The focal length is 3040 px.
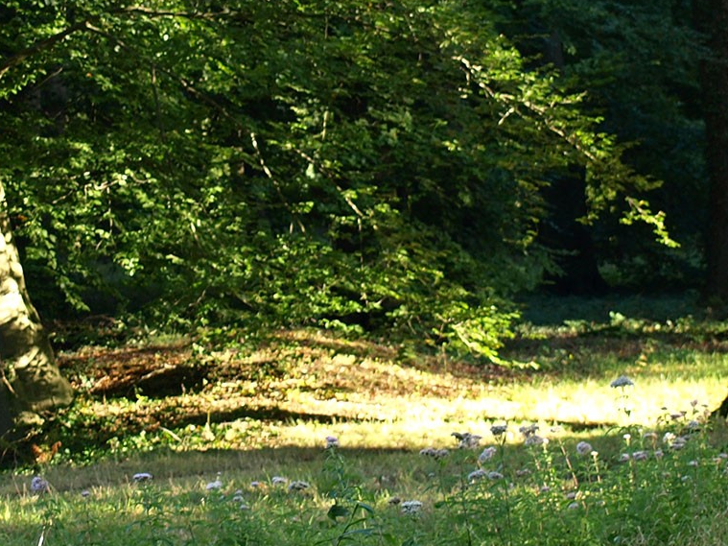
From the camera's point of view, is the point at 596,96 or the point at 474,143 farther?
the point at 596,96

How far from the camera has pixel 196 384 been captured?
35.4 meters

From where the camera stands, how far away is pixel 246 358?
3589 cm

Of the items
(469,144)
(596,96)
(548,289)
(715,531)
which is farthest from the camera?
(548,289)

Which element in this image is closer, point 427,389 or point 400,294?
point 400,294

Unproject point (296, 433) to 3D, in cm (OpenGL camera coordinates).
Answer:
(-60, -142, -2712)

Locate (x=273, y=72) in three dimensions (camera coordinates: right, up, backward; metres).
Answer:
(-0.81, 1.80, -27.31)

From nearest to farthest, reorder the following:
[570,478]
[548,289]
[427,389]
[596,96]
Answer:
[570,478] < [427,389] < [596,96] < [548,289]

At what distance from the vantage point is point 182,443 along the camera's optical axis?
26913 millimetres

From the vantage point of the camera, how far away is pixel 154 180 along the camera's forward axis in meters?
28.4

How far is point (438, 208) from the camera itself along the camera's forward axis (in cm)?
4041

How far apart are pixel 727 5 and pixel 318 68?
16326 millimetres

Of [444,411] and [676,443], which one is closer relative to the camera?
[676,443]

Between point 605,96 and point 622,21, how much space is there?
5.88m

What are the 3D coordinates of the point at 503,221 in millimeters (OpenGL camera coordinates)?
(1838, 686, -40382)

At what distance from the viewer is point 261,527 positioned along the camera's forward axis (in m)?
12.6

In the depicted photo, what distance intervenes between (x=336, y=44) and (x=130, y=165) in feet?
9.18

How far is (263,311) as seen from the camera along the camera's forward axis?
92.8ft

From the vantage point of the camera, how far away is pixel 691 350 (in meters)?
38.7

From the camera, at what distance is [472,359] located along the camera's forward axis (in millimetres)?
42389

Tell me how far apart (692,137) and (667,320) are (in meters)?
15.7

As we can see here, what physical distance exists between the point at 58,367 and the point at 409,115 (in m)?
4.11

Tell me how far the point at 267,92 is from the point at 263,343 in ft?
7.91
